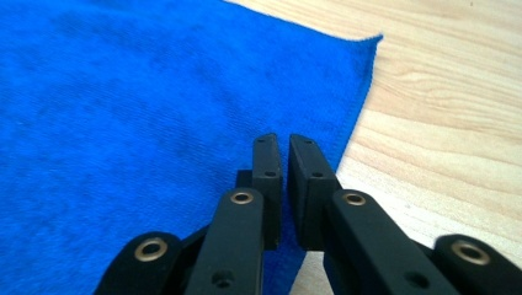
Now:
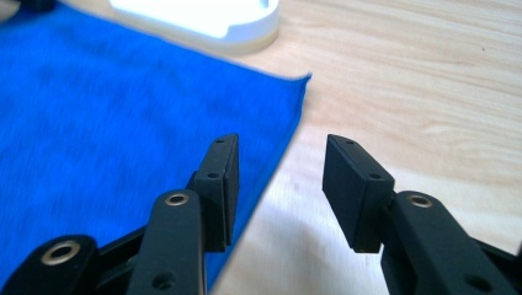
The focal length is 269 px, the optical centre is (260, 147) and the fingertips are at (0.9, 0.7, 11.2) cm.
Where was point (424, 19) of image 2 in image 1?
out of view
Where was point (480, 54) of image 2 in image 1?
[467, 8]
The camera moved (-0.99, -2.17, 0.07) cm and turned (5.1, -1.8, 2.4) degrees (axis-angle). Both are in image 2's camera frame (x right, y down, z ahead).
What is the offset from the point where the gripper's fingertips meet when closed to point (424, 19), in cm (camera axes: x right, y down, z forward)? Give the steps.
In image 1: out of view, so can't triangulate
Depth by eye ≈ 22.9 cm
Right of the camera ≈ 14.1 cm
Down from the camera ≈ -11.1 cm
From the fingertips = (right, down, depth) − fingertips = (14.1, -11.1, 22.9) − (0.9, 0.7, 11.2) = (13.2, -11.8, 11.7) cm
Between the fingers? no
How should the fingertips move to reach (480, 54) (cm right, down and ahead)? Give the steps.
In image 1: (467, 8)
Lens distortion: small
With the camera's turn undone = (467, 8) rotated by (-5.1, 1.8, -2.4) degrees = (466, 26)
Parallax in y = 26 − 54 = -28 px
Pixels from centre = 26 − 147 = -121 px
Depth = (focal length × move down − pixels from centre × move ahead) / parallax = (269 × (-2.17) − (-121) × 0.07) / (-28) = (-583.73 − (-8.47)) / (-28) = -575.26 / (-28) = 20.5 cm
Right of the camera ≈ 17.0 cm
Down from the camera ≈ -7.2 cm
From the fingertips = (right, down, depth) − fingertips = (17.0, -7.2, 20.5) − (0.9, 0.7, 11.2) = (16.1, -7.9, 9.3) cm
Between the fingers? no
